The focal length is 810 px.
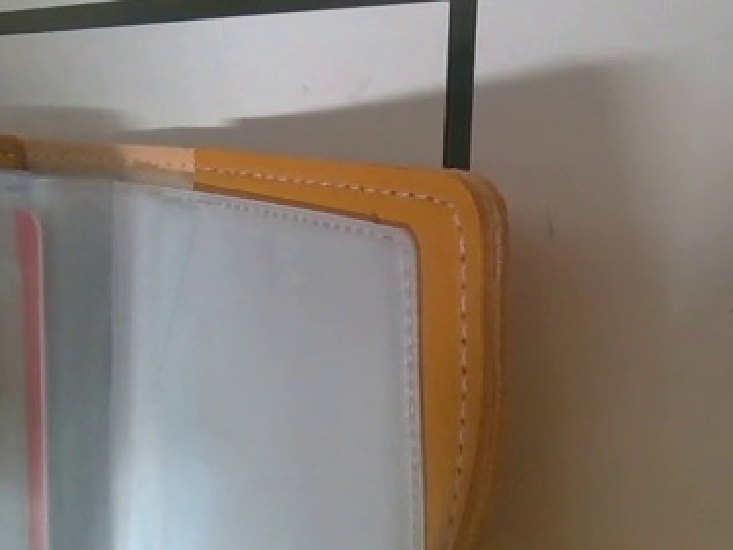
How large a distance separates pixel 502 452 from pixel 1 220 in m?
0.084

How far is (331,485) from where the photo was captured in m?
0.102

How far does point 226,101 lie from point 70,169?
0.105 feet

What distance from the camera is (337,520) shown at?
10.2cm

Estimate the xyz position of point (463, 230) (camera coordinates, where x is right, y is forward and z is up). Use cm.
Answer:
(1.1, 8.8, 0.5)

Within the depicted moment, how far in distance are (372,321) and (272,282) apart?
0.055ft

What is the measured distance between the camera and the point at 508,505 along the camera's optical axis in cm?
10.4

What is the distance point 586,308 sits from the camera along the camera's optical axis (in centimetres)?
9.6

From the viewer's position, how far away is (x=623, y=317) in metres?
0.094

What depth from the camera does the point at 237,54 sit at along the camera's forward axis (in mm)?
122

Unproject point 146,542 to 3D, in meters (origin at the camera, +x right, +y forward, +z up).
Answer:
(-0.033, 0.126, -0.041)

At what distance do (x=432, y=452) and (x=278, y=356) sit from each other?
0.025 m

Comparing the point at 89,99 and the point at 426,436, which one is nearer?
the point at 426,436

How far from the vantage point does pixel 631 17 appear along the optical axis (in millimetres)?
90

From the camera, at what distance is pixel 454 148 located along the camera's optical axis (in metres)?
0.104

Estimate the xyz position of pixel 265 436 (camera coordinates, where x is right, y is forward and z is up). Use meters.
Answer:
(-0.013, 0.108, -0.021)

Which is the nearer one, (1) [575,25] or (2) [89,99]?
(1) [575,25]

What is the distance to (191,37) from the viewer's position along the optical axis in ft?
0.417

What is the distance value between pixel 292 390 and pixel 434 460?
0.88 inches
